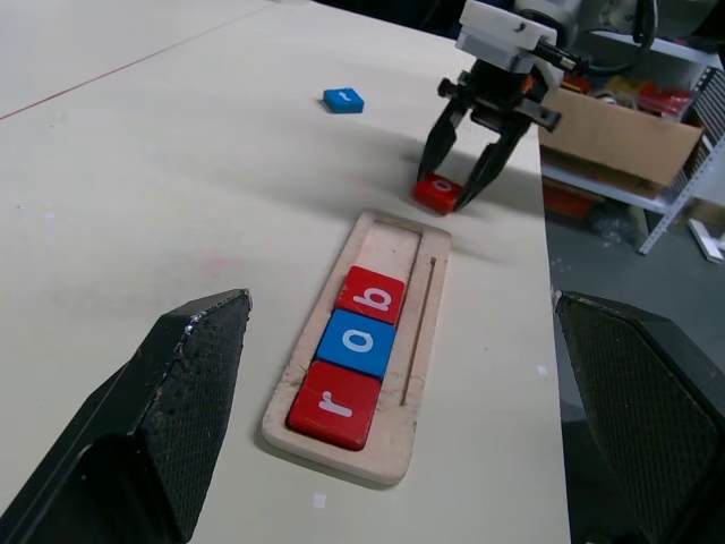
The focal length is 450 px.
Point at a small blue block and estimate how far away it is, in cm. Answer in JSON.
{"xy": [341, 101], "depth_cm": 42.7}
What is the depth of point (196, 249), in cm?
25.3
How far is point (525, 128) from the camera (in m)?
0.319
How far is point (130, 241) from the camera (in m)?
0.247
